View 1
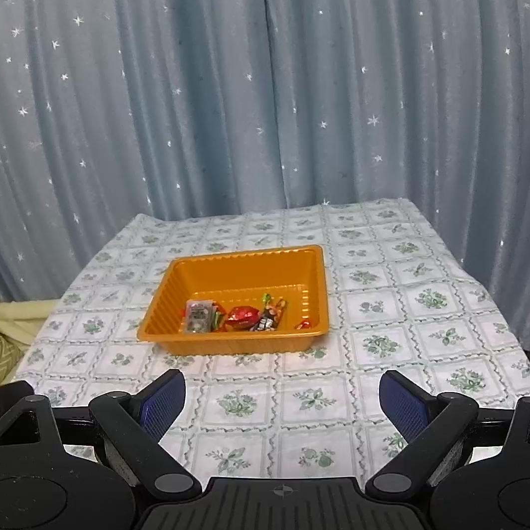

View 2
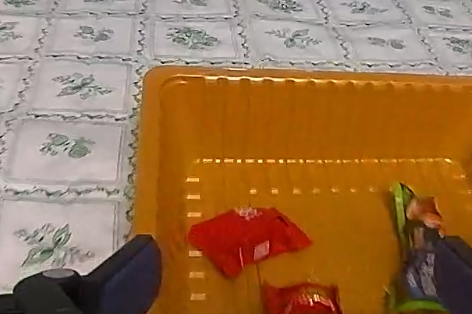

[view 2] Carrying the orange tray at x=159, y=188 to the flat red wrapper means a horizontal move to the right in the frame.
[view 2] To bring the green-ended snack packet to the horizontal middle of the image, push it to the left.
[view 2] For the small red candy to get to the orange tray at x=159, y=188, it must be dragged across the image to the left.
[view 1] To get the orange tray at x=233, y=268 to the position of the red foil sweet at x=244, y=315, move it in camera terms 0.03 metres to the right, 0.08 metres down and 0.10 metres back.
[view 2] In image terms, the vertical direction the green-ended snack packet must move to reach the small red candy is down.
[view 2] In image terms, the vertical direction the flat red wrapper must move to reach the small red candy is down.
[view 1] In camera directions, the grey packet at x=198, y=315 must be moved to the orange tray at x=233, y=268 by 0.04 metres to the right, 0.08 metres up and 0.09 metres forward.
